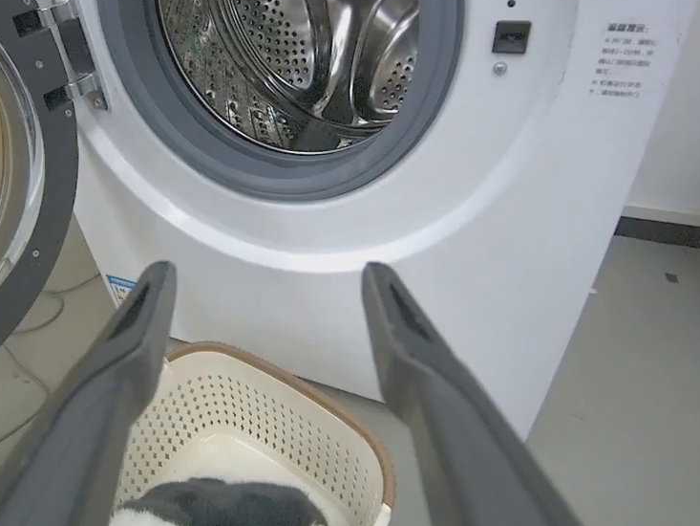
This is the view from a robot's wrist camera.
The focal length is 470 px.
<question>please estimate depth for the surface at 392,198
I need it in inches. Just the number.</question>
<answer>17.9</answer>
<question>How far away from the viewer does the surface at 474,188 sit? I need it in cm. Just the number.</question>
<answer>42.3</answer>
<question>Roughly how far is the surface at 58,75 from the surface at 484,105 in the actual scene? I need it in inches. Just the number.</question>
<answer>15.7</answer>
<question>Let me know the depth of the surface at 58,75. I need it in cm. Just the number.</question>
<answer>42.0</answer>
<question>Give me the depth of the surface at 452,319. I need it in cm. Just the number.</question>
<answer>50.4</answer>
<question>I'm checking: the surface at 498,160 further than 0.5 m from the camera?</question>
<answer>no</answer>
